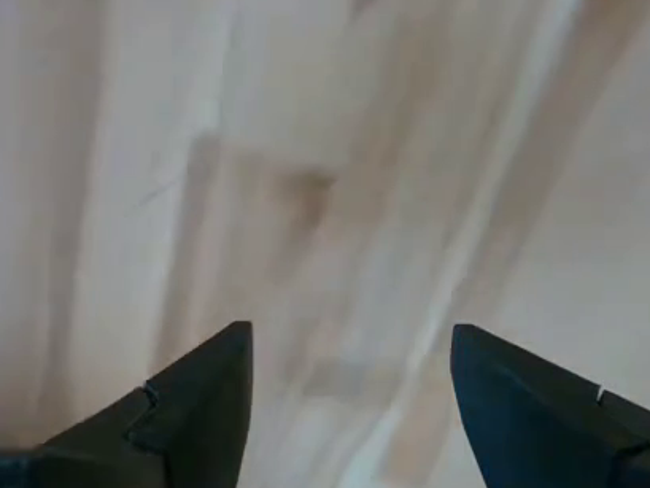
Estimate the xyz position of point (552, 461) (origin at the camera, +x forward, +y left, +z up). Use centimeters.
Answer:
(6.8, -3.0, -2.9)

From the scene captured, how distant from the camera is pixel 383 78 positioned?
0.150 metres

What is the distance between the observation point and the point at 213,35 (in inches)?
5.99

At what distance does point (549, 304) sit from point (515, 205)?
34 millimetres

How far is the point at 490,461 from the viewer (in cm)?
8.5

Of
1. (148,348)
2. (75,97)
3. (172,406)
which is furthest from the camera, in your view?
(148,348)

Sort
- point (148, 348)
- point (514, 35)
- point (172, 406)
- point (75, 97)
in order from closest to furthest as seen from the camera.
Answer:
point (172, 406) → point (514, 35) → point (75, 97) → point (148, 348)

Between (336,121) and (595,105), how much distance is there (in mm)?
72

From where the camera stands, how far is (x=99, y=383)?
0.647 feet

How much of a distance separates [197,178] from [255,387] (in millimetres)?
79

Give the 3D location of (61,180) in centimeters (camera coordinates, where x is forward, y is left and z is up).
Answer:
(17.2, 9.0, 2.2)

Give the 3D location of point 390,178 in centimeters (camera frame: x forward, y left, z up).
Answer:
(15.8, -2.0, 2.0)

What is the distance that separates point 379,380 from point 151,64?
12.8 cm

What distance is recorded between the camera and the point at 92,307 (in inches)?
7.34

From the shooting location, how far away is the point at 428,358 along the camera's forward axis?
0.575 ft

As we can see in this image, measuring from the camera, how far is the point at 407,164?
157mm

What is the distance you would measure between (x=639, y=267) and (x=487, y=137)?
0.200 feet

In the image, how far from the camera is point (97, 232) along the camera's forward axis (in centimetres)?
17.7

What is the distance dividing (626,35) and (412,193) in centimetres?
6.8

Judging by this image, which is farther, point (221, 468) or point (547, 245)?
point (547, 245)

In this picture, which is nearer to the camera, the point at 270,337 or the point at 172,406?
the point at 172,406

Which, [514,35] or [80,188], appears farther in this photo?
[80,188]

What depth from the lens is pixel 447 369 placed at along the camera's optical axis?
176 mm
